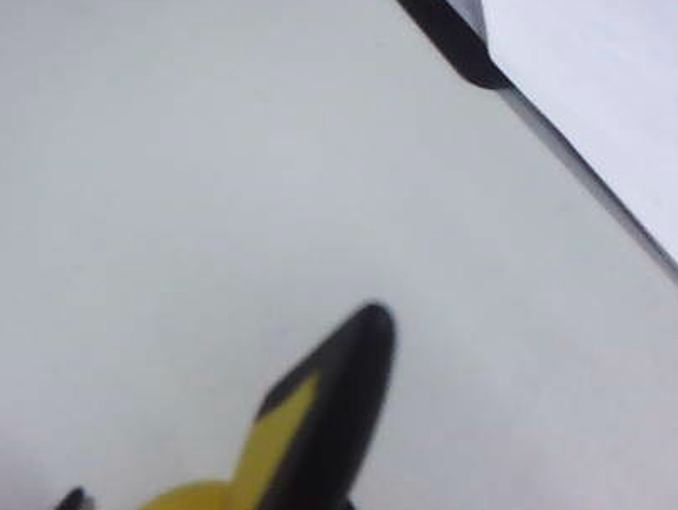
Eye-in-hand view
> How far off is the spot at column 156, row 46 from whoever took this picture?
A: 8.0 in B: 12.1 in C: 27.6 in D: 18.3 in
A
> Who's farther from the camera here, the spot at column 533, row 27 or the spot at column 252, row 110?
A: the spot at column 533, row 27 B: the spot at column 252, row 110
A
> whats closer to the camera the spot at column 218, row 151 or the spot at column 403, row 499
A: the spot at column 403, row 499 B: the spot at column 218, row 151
A
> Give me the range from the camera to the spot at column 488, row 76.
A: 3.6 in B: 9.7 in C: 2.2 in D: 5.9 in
B
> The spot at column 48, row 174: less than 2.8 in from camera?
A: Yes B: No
B
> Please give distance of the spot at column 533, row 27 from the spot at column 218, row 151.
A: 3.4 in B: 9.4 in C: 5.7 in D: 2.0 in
C
